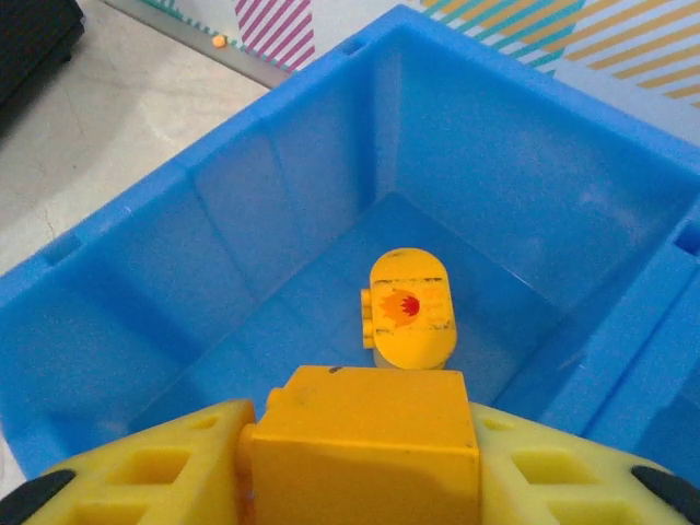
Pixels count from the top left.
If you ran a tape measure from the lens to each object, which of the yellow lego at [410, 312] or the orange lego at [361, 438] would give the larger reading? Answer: the yellow lego
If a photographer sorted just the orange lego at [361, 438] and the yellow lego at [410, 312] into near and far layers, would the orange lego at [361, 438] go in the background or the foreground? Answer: the foreground
